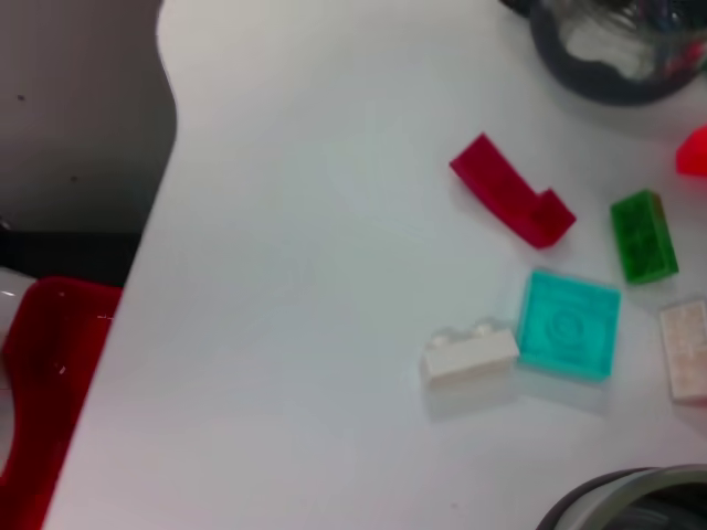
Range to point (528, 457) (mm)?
233
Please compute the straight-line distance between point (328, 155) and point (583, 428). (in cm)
14.2
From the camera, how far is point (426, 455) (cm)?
23.2
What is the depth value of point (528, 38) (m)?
0.293
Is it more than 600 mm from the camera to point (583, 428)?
no
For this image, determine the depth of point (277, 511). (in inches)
8.9
